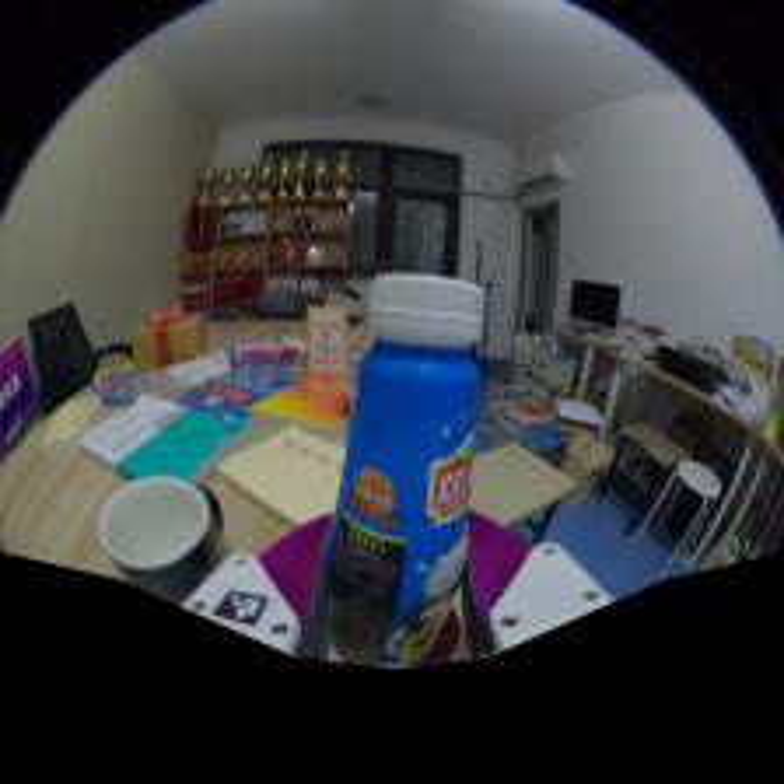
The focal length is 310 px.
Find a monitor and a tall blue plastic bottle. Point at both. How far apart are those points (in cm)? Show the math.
Monitor: pixel (603, 323), depth ≈ 190.0 cm
Tall blue plastic bottle: pixel (414, 456), depth ≈ 8.3 cm
Gap across the image ≈ 169.1 cm
Depth gap = 190.0 - 8.3 = 181.7 cm
Total distance = √(gap across the image² + depth gap²) = √(169.1² + 181.7²) = 248.2 cm
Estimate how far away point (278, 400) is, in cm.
48.7
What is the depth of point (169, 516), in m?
0.141
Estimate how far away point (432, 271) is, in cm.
330.3
